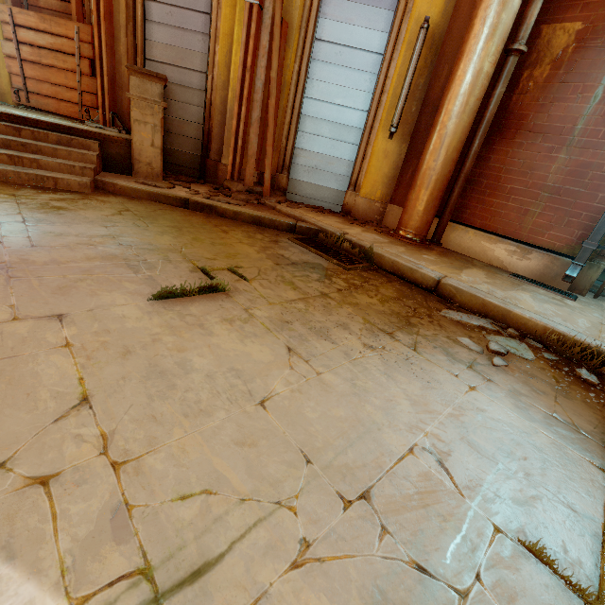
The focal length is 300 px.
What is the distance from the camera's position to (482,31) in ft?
12.4

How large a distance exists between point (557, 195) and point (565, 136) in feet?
2.35

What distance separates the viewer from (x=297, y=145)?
577cm

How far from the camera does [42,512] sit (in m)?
0.87

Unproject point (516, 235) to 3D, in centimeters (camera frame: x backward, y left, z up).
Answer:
(-442, -313, 97)

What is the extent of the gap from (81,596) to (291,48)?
6.48 meters

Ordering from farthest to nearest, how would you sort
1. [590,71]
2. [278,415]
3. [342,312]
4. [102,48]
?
[102,48] > [590,71] > [342,312] > [278,415]

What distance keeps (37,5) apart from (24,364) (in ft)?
25.1

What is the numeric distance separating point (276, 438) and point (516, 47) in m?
5.50

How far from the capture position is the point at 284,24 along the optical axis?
4773mm

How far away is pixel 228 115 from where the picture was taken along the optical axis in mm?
5297

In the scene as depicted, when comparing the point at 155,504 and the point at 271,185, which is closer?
the point at 155,504

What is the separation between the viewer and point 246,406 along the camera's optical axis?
1.38 metres

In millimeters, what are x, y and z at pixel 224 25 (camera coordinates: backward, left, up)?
(-4965, 1280, 4538)

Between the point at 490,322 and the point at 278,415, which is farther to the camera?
the point at 490,322

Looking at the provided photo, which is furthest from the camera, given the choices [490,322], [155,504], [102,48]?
[102,48]

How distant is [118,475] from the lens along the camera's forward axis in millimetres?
1005

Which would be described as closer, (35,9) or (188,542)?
(188,542)

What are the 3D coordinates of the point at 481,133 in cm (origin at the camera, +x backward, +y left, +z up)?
(-438, -259, 244)

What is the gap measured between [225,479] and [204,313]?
115 cm

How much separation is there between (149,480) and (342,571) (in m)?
0.67

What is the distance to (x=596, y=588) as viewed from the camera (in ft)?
3.34

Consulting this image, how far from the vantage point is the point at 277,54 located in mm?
4801
